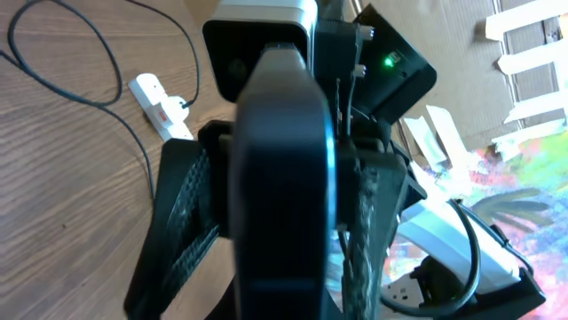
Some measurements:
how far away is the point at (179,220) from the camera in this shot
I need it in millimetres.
119

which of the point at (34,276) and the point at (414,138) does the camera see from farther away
point at (414,138)

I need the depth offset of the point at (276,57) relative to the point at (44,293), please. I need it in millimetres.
-226

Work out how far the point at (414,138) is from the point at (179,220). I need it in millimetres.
885

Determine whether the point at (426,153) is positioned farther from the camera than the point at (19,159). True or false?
True.

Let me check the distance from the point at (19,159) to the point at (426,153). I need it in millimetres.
935

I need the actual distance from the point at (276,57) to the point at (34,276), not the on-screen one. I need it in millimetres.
377

